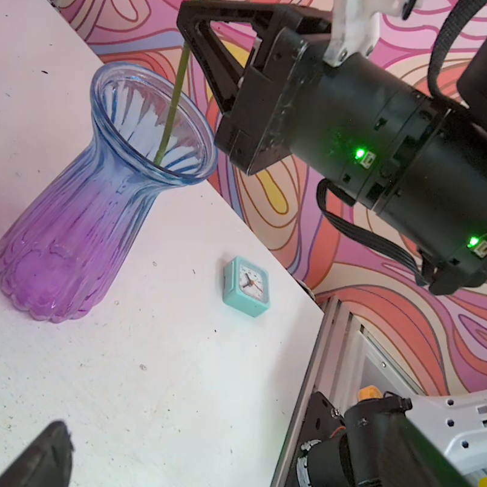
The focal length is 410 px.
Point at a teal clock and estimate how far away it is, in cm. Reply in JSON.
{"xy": [246, 279], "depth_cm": 55.7}
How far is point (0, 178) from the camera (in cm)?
43.5
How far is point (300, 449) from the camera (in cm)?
47.4
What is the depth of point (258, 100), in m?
0.18
